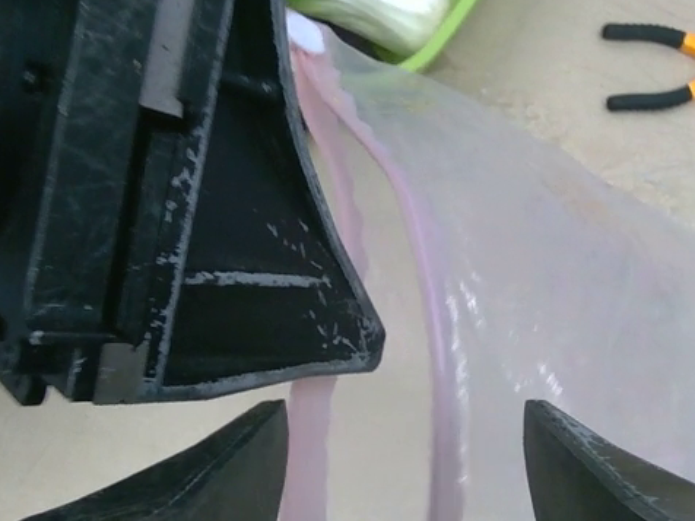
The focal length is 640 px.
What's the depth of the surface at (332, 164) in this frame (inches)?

18.0 inches

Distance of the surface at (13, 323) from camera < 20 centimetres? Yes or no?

yes

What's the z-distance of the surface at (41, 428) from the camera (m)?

0.437 metres

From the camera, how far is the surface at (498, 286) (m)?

0.427 metres

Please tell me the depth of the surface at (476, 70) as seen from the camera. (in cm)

46.4 centimetres

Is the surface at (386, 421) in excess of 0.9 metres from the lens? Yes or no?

no

